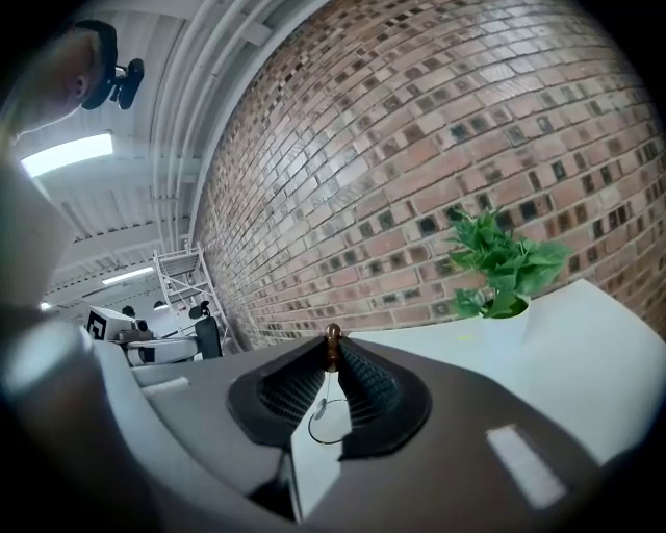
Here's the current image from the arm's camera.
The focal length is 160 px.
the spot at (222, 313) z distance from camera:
67 in
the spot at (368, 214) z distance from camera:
18 in
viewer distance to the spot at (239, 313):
53 in
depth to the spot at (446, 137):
11 in
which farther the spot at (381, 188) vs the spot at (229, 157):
The spot at (229, 157)
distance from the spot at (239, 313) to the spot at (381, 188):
63 in
